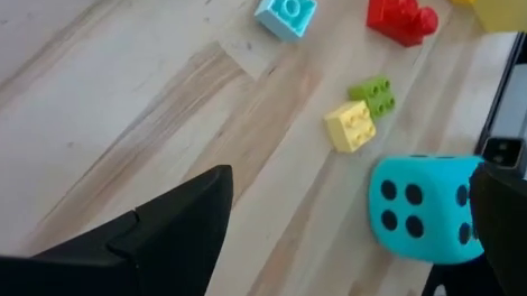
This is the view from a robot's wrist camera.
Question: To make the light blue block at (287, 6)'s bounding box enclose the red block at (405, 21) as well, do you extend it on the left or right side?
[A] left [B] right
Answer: B

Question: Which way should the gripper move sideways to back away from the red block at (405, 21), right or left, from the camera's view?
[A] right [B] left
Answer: B

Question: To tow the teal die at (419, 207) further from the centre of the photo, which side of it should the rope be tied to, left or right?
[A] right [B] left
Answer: A

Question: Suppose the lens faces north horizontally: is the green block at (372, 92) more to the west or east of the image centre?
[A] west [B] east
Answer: B

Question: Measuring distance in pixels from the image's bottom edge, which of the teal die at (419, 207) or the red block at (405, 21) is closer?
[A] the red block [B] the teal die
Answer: B

